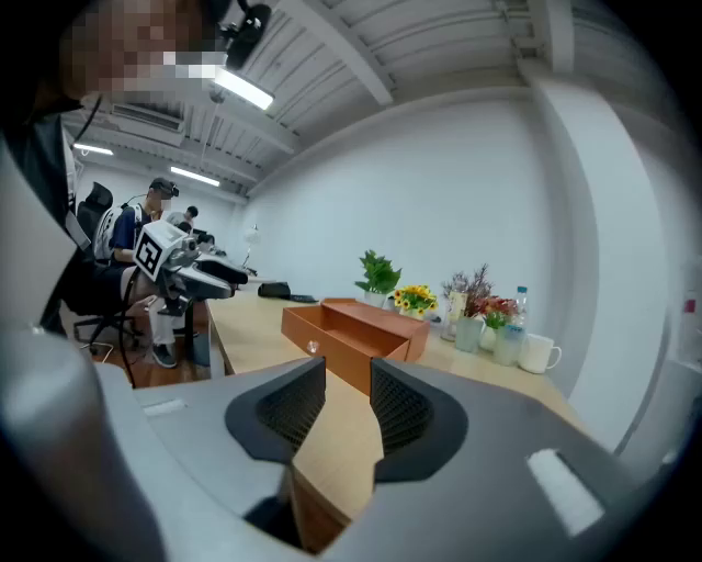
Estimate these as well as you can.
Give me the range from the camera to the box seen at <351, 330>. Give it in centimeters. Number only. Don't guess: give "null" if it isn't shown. 39
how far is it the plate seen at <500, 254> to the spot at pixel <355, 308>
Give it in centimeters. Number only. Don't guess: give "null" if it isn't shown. null
